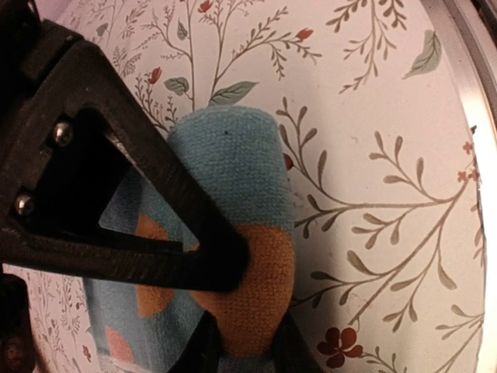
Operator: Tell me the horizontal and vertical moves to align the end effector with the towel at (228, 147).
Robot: Left 0.6 centimetres, up 6.1 centimetres
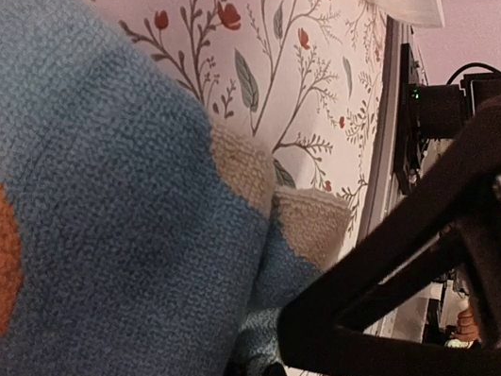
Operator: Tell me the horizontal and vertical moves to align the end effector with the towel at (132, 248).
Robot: Left 2.4 centimetres, up 5.5 centimetres
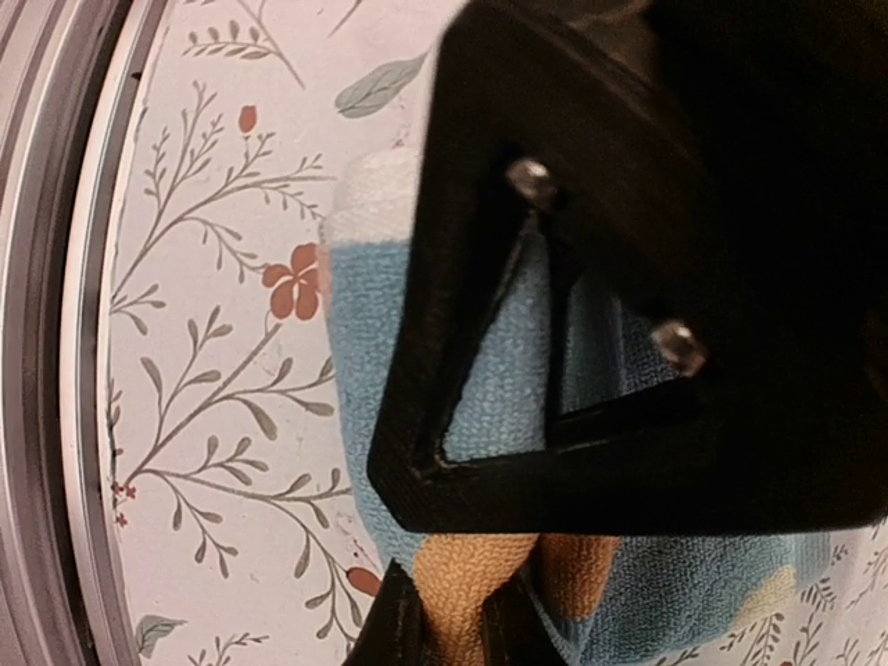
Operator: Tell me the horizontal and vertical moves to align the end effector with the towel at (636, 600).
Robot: Right 4.8 centimetres, down 2.0 centimetres
